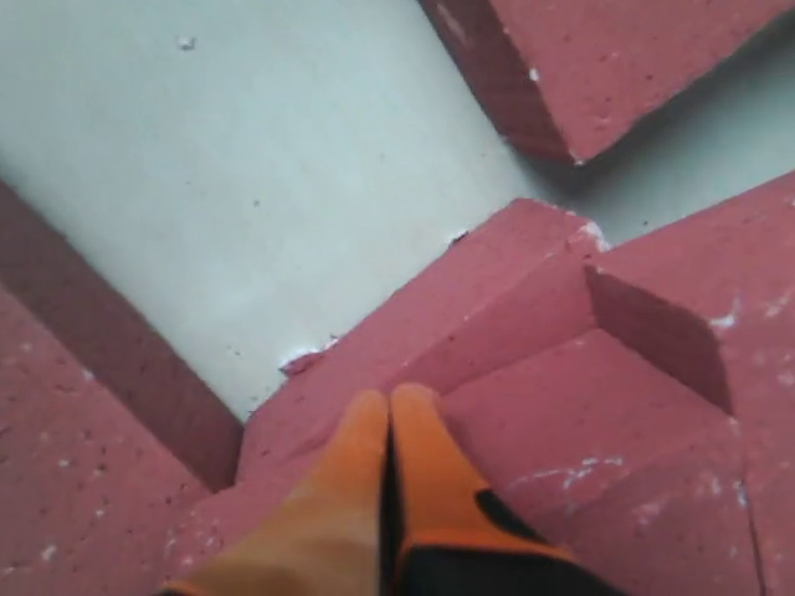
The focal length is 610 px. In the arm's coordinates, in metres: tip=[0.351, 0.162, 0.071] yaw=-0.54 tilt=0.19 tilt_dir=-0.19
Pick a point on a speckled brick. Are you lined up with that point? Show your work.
Speckled brick: pixel (92, 491)
Where the gripper would land: (345, 294)
Offset right in the image ~ -0.066 m
Offset up in the image ~ -0.028 m
Image right, in the arm's axes = (cos(yaw), sin(yaw)) = (cos(-0.54), sin(-0.54)) = (0.858, -0.514)
Image up, in the arm's axes = (-sin(yaw), cos(yaw)) = (0.514, 0.858)
Move = offset right * image right + offset up * image up = -0.066 * (0.858, -0.514) + (-0.028) * (0.514, 0.858) = (-0.071, 0.010) m
Target = tip + move = (0.351, 0.162) + (-0.071, 0.010) = (0.280, 0.172) m
Length of the move = sqrt((-0.071)**2 + 0.010**2) = 0.072 m
Lined up (within 0.02 m)? 0.072 >= 0.02, so no
